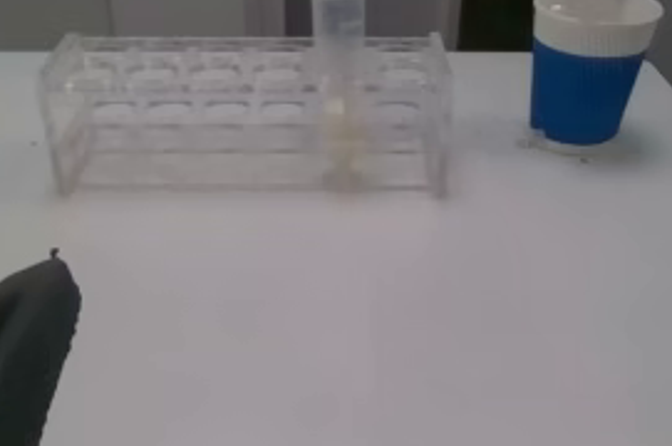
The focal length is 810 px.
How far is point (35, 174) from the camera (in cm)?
51.5
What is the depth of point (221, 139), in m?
0.505
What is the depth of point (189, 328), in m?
0.395
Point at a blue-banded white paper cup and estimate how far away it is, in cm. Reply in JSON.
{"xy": [596, 21], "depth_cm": 49.4}
